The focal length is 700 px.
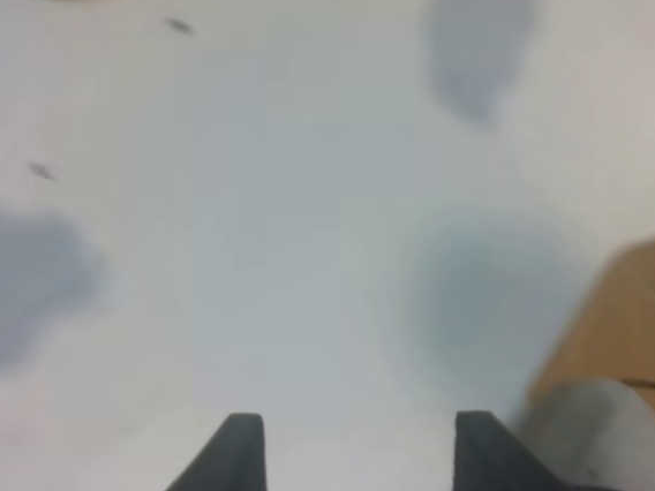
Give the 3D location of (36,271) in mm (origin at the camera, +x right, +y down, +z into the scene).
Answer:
(-115, 10, 281)

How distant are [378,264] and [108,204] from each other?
0.416ft

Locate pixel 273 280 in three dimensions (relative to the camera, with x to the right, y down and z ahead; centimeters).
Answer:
(-2.4, 1.6, 31.8)

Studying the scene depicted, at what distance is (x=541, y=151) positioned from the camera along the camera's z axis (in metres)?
0.388

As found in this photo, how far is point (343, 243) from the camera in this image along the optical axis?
1.091 feet

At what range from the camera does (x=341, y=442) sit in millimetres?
324

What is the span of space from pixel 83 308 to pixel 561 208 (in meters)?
0.256

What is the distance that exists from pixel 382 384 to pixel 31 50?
0.211 meters

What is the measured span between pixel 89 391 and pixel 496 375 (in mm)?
199

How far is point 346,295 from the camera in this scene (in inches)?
13.03

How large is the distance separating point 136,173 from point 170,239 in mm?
31

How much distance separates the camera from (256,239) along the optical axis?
0.317 m

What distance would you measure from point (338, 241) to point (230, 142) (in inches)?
2.67

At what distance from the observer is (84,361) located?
285mm

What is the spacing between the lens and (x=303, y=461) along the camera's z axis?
317 millimetres

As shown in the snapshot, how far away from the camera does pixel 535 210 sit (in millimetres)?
383

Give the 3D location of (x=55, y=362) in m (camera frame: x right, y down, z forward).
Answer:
(-0.107, 0.046, 0.281)

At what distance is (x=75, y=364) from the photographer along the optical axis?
283 mm
